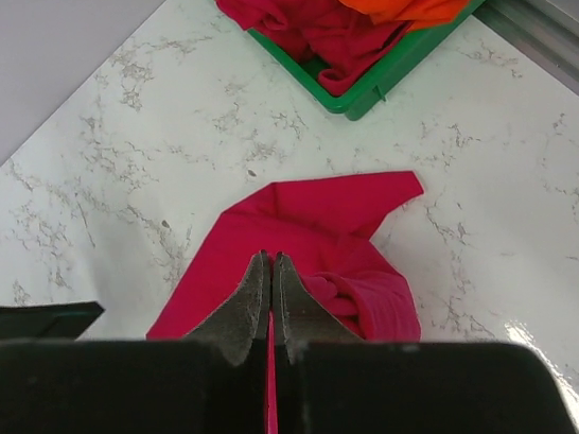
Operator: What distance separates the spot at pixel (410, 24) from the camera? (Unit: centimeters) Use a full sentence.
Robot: From where the picture was taken, the spot at pixel (410, 24) is about 35.2 cm away.
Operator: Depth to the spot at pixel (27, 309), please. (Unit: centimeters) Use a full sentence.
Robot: The spot at pixel (27, 309) lies at roughly 33.4 cm from the camera.
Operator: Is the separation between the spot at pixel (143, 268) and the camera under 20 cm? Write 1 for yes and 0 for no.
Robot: 0
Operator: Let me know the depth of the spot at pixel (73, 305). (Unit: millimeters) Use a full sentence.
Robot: The estimated depth of the spot at pixel (73, 305) from the camera is 358 mm.
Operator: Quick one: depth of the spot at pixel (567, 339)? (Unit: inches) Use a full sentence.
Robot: Measured from the camera, the spot at pixel (567, 339) is 12.4 in away.
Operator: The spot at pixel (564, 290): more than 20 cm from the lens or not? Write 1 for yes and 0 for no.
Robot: 1
